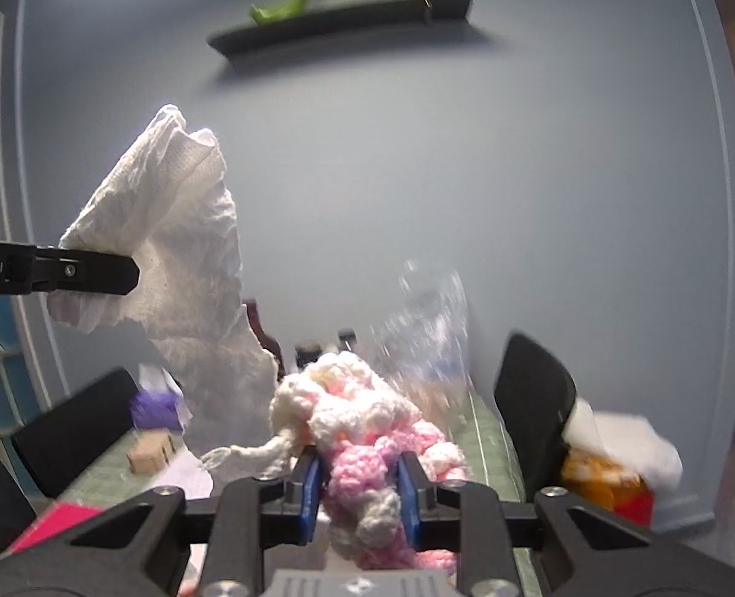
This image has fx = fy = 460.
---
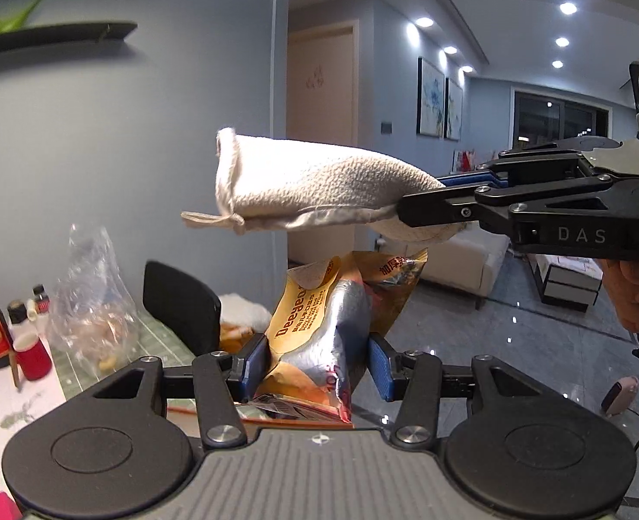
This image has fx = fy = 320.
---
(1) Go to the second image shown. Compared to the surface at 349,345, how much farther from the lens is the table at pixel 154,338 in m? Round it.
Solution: 0.60
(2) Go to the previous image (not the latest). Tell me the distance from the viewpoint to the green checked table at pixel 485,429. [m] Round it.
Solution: 0.78
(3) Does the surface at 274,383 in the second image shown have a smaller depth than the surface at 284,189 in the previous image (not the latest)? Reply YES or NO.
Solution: YES
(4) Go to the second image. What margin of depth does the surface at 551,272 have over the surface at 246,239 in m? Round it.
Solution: 0.69
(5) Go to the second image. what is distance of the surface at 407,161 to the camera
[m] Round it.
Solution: 2.75
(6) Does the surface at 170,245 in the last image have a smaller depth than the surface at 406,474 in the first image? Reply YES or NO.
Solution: NO
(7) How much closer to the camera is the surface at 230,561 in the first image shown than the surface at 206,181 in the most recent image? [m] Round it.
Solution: 1.11
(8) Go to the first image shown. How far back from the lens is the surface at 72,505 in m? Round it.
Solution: 0.46
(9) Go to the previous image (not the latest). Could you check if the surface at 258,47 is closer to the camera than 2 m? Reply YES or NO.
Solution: YES
